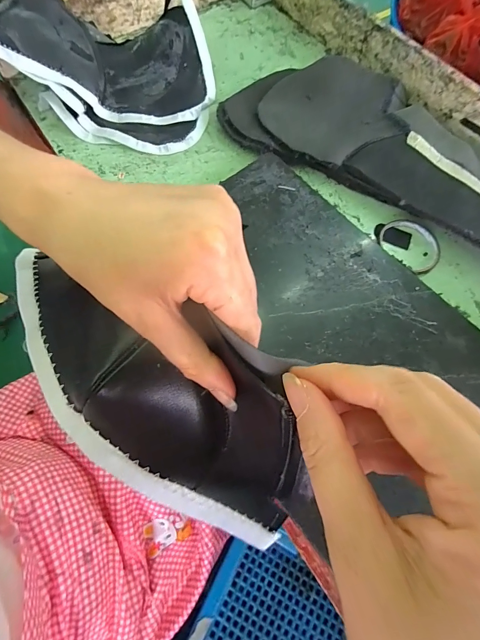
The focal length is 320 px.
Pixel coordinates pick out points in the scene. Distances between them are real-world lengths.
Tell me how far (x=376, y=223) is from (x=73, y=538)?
20.30 inches

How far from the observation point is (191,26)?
452 millimetres

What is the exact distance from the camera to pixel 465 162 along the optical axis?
17.60 inches

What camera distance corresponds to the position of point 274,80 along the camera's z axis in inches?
19.44

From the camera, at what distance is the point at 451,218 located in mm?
415

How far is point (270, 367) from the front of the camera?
0.472 feet

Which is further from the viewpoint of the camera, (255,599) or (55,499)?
(255,599)

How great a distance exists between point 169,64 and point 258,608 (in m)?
0.85

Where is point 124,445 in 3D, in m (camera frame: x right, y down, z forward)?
(-0.068, 0.071, 0.192)

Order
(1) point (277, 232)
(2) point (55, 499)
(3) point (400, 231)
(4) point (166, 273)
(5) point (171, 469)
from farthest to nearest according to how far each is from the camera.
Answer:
1. (3) point (400, 231)
2. (1) point (277, 232)
3. (2) point (55, 499)
4. (5) point (171, 469)
5. (4) point (166, 273)

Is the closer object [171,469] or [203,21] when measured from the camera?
[171,469]

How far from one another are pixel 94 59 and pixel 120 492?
587 mm

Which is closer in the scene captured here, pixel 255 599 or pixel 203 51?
pixel 203 51

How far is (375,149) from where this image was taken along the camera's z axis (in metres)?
0.45

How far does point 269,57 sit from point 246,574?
0.88m

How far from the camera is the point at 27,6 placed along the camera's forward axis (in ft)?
1.30

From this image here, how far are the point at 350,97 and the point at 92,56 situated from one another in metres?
0.39

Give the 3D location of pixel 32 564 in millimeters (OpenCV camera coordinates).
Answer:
(-185, 213, 298)

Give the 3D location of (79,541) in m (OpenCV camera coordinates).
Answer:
(-0.160, 0.216, 0.333)

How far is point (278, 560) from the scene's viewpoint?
0.56m

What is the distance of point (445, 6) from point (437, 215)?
1.22 m

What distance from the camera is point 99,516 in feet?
1.16

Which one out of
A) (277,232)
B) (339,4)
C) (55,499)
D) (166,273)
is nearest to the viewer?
(166,273)
